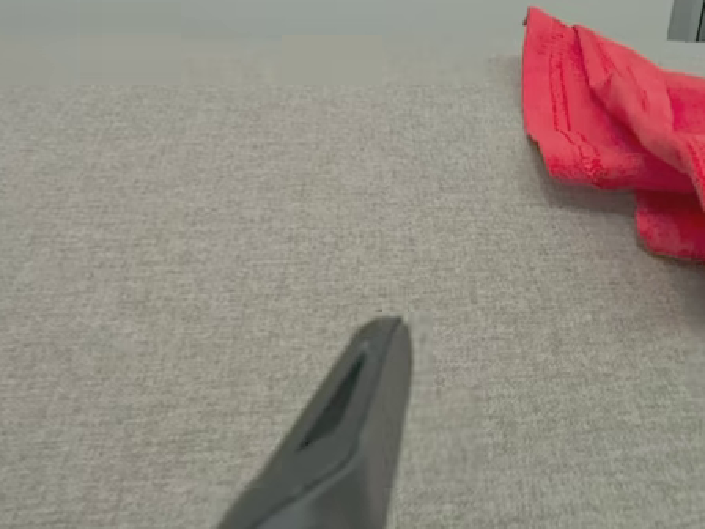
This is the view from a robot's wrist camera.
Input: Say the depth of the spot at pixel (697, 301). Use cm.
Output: 20.2 cm
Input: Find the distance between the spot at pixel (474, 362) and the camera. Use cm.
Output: 19.3 cm
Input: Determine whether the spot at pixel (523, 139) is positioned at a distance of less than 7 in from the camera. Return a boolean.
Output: False
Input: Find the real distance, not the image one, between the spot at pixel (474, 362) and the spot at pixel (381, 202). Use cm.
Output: 7.6 cm
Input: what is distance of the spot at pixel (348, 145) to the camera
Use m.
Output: 0.285 m
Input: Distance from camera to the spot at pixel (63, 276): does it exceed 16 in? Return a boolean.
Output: False
